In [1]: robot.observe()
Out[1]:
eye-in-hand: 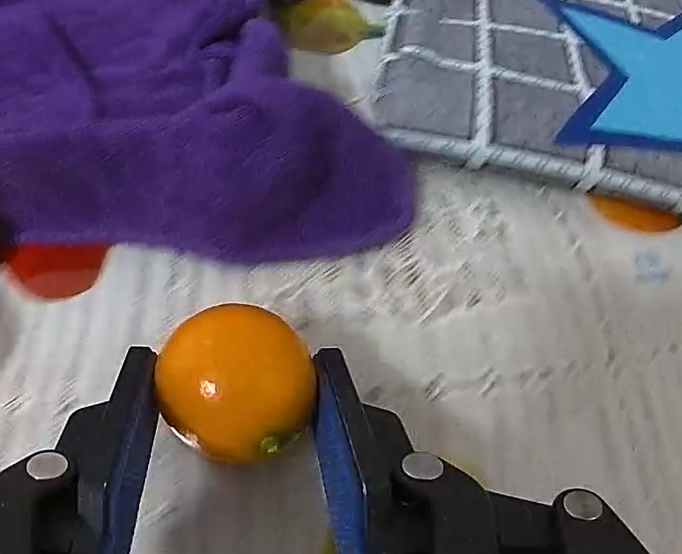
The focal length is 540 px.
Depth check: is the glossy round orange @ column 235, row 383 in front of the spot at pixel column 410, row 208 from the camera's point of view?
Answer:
yes
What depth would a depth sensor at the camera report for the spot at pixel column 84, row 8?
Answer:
0.247 metres
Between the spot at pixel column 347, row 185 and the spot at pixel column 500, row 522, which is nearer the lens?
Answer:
the spot at pixel column 500, row 522
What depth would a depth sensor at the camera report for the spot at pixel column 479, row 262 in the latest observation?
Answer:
0.158 metres
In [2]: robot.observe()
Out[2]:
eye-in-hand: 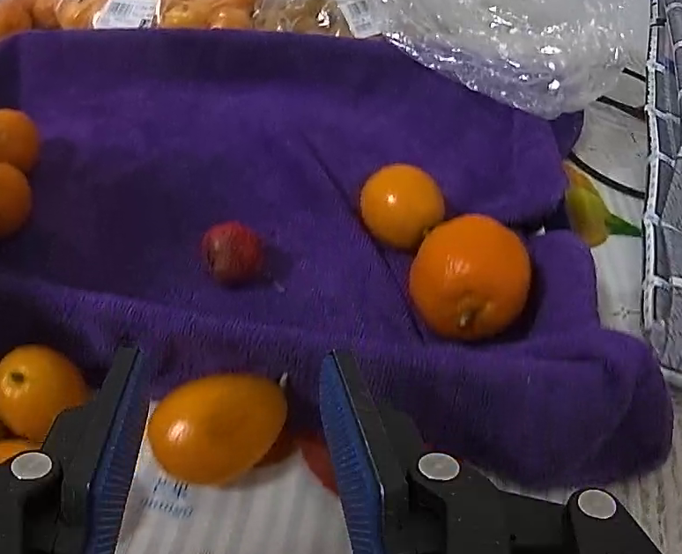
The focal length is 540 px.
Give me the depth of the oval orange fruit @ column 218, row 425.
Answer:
0.143 metres
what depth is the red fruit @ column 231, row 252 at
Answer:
0.194 metres
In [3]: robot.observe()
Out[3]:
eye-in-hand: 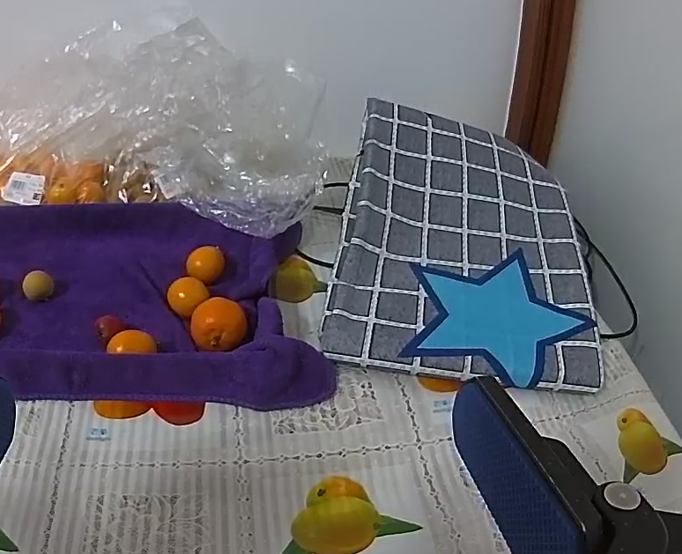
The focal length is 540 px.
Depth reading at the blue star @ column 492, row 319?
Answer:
0.443 metres
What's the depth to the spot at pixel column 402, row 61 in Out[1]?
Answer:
0.181 metres
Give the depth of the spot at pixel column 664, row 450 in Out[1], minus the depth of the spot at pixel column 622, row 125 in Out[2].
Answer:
-0.184 metres
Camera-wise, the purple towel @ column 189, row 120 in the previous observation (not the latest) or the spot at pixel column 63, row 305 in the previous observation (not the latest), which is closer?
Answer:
the spot at pixel column 63, row 305 in the previous observation (not the latest)
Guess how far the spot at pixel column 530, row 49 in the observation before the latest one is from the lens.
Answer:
0.270 metres
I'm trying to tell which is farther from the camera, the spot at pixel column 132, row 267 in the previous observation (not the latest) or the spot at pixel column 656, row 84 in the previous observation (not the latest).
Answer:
the spot at pixel column 656, row 84 in the previous observation (not the latest)
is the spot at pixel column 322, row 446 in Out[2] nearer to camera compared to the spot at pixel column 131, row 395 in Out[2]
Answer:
no
